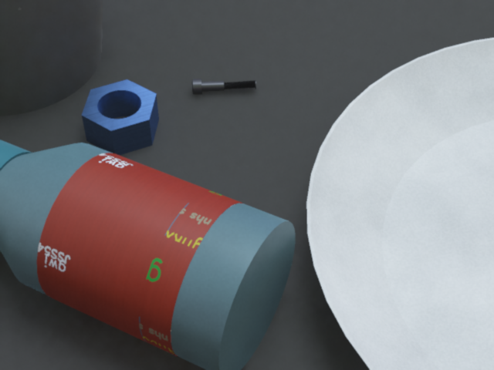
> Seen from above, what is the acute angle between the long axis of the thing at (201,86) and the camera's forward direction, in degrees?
87
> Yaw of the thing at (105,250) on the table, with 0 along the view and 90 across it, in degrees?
62
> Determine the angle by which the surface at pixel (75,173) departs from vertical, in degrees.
87
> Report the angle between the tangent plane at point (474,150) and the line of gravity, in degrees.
90
